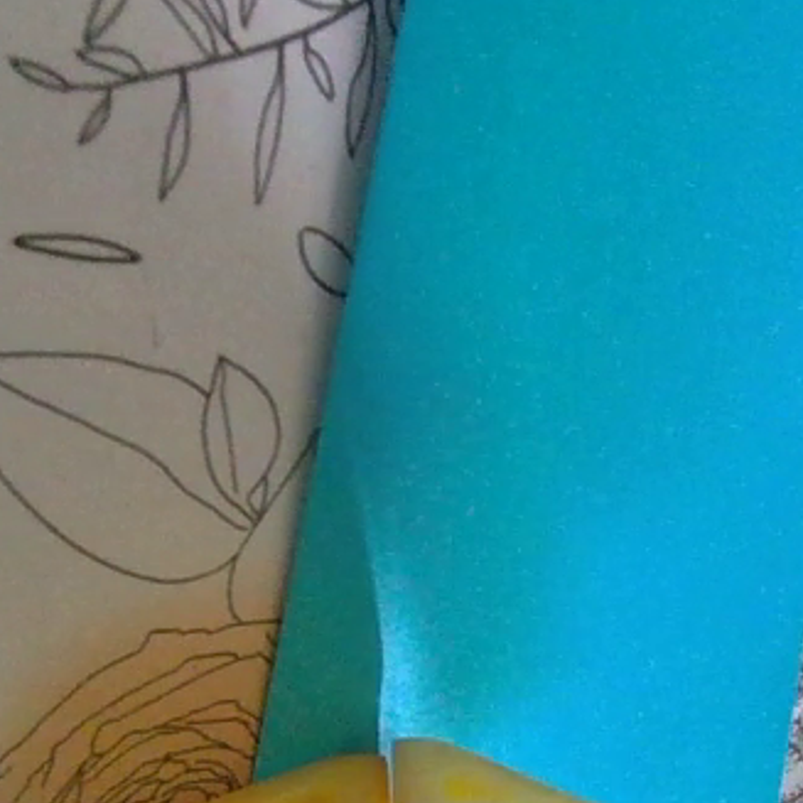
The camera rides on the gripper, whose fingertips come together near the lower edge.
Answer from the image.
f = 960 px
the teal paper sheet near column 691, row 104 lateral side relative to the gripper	Right.
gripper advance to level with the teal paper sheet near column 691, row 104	23 mm.
